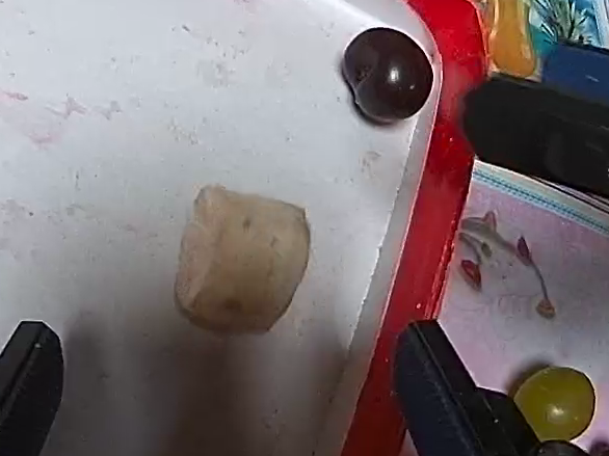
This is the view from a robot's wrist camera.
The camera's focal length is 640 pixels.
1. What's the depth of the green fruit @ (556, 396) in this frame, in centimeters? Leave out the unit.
15.4
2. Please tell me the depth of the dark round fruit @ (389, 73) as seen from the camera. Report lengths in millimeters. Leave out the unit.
187
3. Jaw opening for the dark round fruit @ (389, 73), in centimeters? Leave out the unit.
2.6
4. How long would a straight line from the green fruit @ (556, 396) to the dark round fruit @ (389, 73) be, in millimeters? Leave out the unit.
107
